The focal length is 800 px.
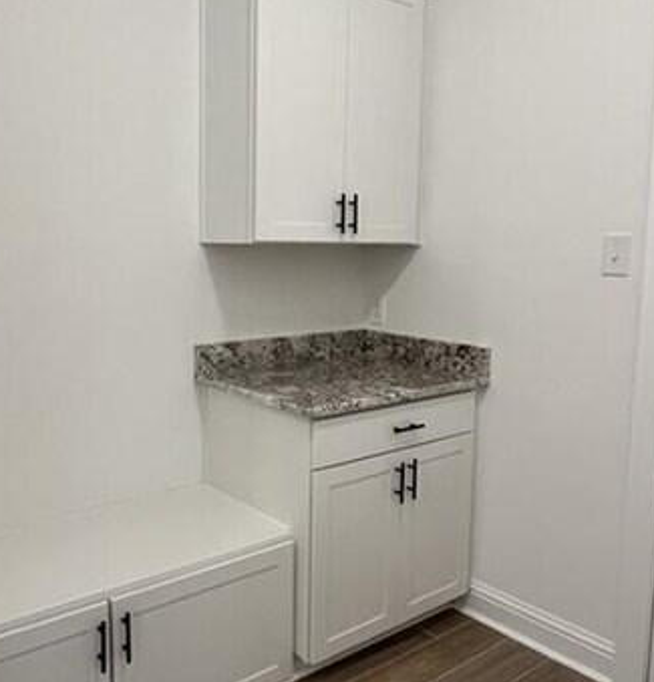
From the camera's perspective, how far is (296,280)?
304 cm

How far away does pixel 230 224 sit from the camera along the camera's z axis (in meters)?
2.58

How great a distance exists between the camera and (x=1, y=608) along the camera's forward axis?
179 centimetres

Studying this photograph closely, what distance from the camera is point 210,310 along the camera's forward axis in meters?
2.78

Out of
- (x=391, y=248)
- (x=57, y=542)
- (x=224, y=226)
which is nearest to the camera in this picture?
(x=57, y=542)

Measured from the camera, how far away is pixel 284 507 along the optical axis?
94.0 inches

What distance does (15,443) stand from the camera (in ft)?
7.60

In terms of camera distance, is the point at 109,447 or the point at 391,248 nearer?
the point at 109,447

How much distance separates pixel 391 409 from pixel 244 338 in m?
0.66

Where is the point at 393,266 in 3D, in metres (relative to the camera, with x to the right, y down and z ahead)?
(0.25, -0.27, 3.15)

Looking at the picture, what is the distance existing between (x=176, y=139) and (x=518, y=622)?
6.47 ft

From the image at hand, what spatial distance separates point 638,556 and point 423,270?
123cm

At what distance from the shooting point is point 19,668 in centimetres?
174

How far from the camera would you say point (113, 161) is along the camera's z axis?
8.18 feet

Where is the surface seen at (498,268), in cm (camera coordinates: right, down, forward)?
(56, -23, 277)

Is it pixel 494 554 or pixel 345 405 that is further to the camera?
pixel 494 554

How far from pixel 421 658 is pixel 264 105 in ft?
5.92

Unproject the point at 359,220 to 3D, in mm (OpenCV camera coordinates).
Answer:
(101, -394, 2771)

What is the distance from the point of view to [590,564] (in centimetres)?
252

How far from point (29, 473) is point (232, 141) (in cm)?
120

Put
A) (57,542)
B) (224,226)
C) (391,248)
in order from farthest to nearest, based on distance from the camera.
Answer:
1. (391,248)
2. (224,226)
3. (57,542)

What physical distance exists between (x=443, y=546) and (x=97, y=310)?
55.1 inches
